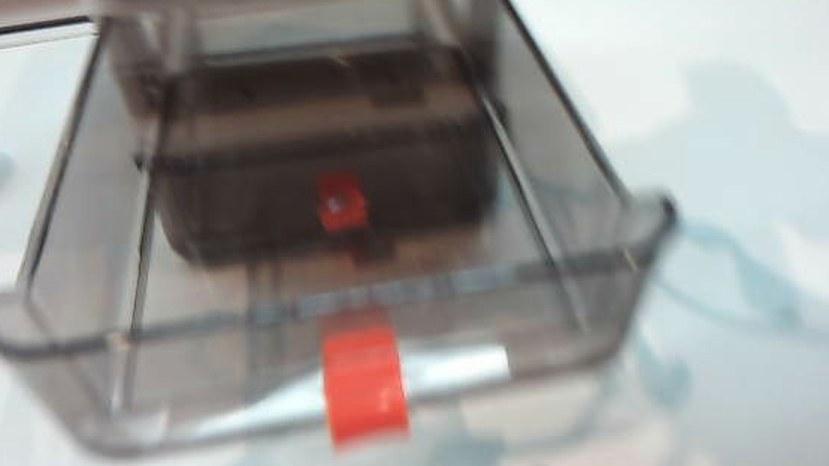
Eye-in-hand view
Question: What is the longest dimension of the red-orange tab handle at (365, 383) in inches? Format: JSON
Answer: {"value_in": 0.8}

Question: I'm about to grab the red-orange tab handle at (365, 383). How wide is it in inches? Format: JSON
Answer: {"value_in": 0.6}

